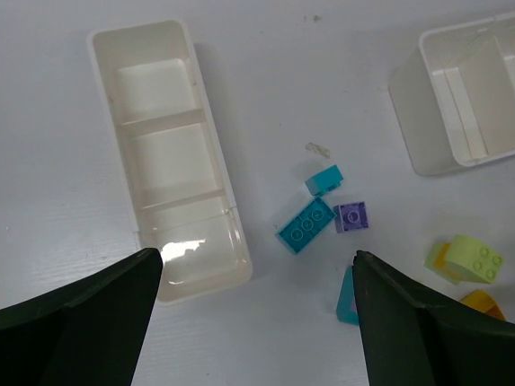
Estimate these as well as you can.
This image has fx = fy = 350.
- Find the lime green brick seen at (469, 258) in the image. Is the purple brick seen at (351, 214) to the right or left of it?
- left
- Does moving the gripper forward 150 millimeters result in the fingertips stopping short of the lime green brick seen at (469, 258)?
- no
